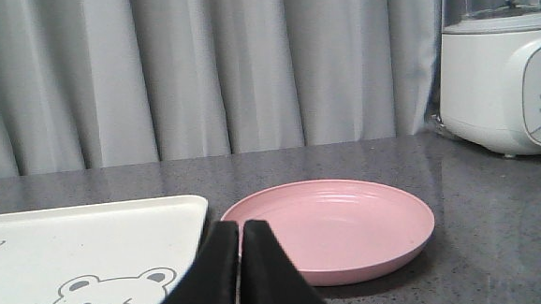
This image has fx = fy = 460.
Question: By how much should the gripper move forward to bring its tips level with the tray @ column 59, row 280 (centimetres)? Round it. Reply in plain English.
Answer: Along the gripper's pointing direction, the tray @ column 59, row 280 lies ahead of the fingertips by 26 centimeters.

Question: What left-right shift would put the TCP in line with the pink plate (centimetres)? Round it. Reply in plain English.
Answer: The left/right displacement of the pink plate relative to the tool tip is 11 centimeters right.

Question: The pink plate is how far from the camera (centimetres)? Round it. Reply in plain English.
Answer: Seen from the camera, the pink plate lies at a depth of 46 centimeters.

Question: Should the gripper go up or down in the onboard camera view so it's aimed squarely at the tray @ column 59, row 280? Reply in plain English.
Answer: To face the tray @ column 59, row 280 head-on, the arm should shift in its camera frame down.

